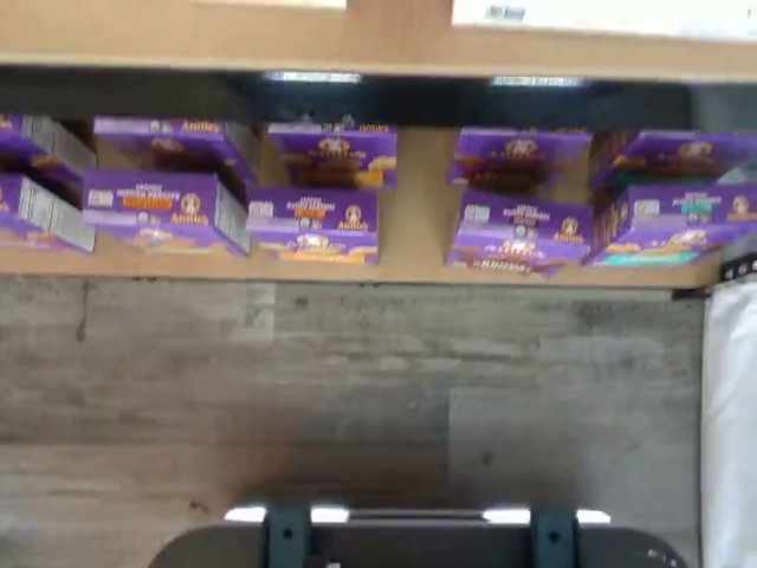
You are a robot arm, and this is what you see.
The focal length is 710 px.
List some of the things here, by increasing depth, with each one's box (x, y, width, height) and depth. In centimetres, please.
- purple snack box: [447, 189, 146, 87]; 74.2 cm
- purple snack box: [247, 188, 131, 76]; 74.4 cm
- purple snack box: [587, 185, 170, 82]; 74.6 cm
- purple snack box: [84, 170, 166, 86]; 74.6 cm
- purple snack box: [0, 174, 96, 79]; 78.0 cm
- purple snack box: [589, 131, 168, 60]; 81.5 cm
- purple snack box: [93, 117, 167, 87]; 82.2 cm
- purple snack box: [448, 128, 143, 61]; 83.0 cm
- purple snack box: [0, 115, 95, 87]; 83.7 cm
- purple snack box: [268, 123, 129, 66]; 83.9 cm
- white plastic sheet: [701, 280, 56, 288]; 93.0 cm

